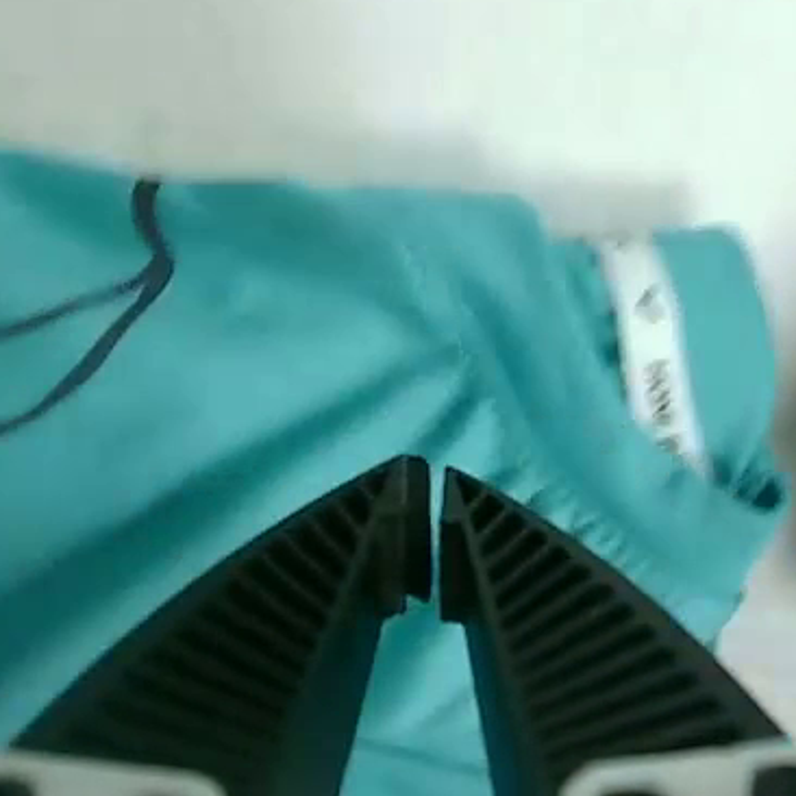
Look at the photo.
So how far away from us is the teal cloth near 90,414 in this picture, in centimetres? Looking through the camera, the teal cloth near 90,414 is about 18.2 centimetres away.
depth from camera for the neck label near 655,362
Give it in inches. Relative to the camera, the neck label near 655,362 sits at a depth of 7.0 inches.
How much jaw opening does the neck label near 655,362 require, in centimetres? A grasp on the neck label near 655,362 requires a jaw opening of about 1.2 centimetres.
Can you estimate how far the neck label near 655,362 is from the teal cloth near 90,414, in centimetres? A string stretched from the teal cloth near 90,414 to the neck label near 655,362 would measure 10.4 centimetres.
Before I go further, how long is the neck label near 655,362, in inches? In real life, the neck label near 655,362 is about 1.6 inches long.
